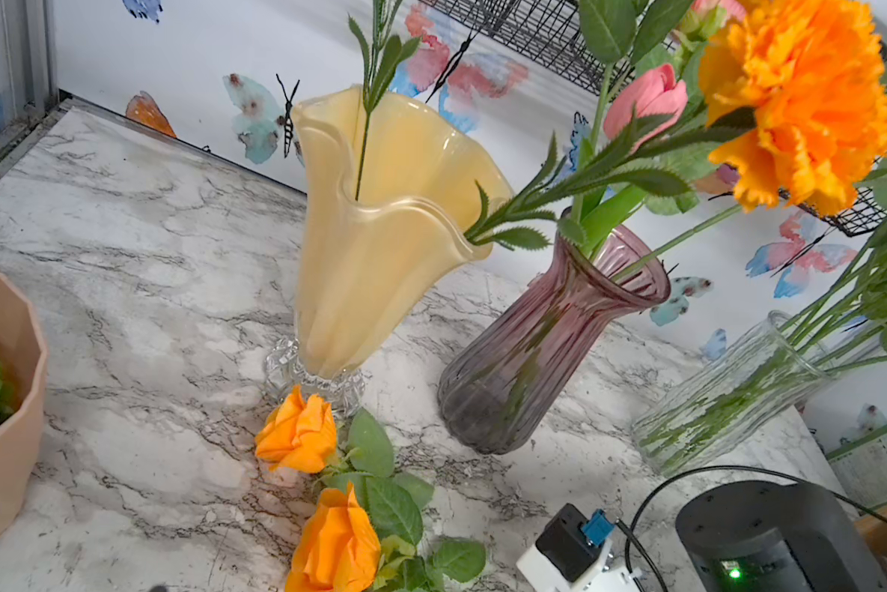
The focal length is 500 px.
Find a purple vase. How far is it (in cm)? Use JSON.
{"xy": [504, 378], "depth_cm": 43.2}
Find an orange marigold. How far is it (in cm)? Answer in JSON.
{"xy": [794, 60], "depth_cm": 15.2}
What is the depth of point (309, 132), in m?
0.277
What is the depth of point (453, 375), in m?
0.473
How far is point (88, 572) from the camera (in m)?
0.303
